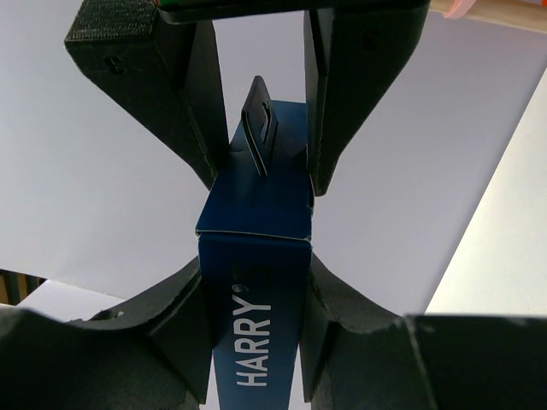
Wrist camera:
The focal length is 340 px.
Is the camera closer to the spot at pixel 195,248 than to the spot at pixel 468,183? Reply YES or NO.
NO
Where along the depth axis is the spot at pixel 40,120, counting from the camera?
roughly 0.707 metres
Say the depth of the spot at pixel 328,56.
roughly 0.083 metres
